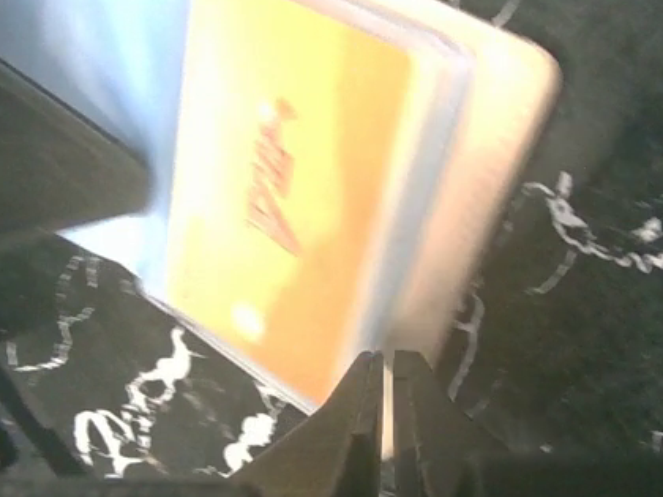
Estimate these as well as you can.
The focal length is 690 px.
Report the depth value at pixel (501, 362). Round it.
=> Roughly 14 cm from the viewpoint.
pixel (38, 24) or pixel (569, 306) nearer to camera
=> Looks like pixel (569, 306).
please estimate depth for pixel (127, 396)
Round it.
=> About 23 cm.
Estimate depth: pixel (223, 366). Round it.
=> Close to 20 cm.
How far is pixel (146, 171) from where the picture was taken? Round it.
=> Estimated at 18 cm.
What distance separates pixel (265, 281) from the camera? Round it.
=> I'd say 16 cm.
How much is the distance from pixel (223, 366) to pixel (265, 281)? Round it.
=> It comes to 5 cm.
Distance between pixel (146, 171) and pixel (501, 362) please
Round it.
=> The distance is about 10 cm.
